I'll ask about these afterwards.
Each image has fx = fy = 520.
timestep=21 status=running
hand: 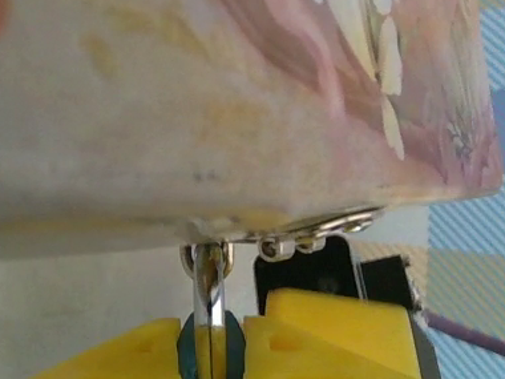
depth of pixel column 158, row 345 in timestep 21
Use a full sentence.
The photo places pixel column 158, row 345 in timestep 21 at a depth of 81 millimetres.
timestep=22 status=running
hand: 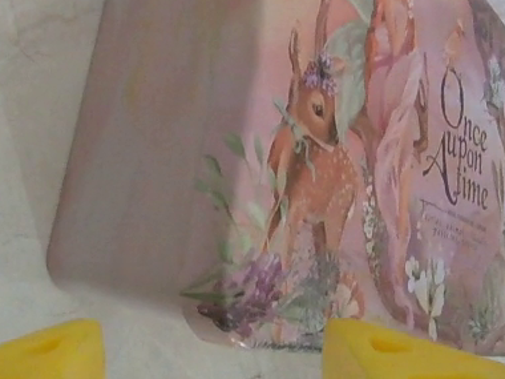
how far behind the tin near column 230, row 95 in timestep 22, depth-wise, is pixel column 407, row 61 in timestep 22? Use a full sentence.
Depth-wise, pixel column 407, row 61 in timestep 22 exceeds the tin near column 230, row 95 in timestep 22 by 67 millimetres.
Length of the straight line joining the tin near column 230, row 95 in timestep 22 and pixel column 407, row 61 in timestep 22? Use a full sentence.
Going straight from the tin near column 230, row 95 in timestep 22 to pixel column 407, row 61 in timestep 22 covers 96 millimetres.
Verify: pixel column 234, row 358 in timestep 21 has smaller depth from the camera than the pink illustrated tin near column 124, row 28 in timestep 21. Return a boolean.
False
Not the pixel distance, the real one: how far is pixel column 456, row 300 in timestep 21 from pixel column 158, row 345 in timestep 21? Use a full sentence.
The distance of pixel column 456, row 300 in timestep 21 from pixel column 158, row 345 in timestep 21 is about 575 millimetres.
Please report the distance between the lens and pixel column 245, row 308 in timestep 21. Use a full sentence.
The distance between the lens and pixel column 245, row 308 in timestep 21 is 331 millimetres.
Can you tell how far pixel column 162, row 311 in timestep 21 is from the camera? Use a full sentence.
Measured from the camera, pixel column 162, row 311 in timestep 21 is 243 millimetres away.
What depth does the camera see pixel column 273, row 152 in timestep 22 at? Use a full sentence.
By my estimate, pixel column 273, row 152 in timestep 22 is 135 millimetres from the camera.
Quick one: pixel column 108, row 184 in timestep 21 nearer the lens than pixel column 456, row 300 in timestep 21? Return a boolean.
True
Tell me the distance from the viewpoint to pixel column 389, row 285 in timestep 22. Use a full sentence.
Along the camera's viewing axis, pixel column 389, row 285 in timestep 22 is 185 millimetres out.
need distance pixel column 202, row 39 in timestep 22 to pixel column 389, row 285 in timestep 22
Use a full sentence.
Measured in 3D, the distance from pixel column 202, row 39 in timestep 22 to pixel column 389, row 285 in timestep 22 is 104 millimetres.
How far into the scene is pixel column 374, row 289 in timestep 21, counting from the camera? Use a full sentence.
The photo places pixel column 374, row 289 in timestep 21 at a depth of 212 millimetres.
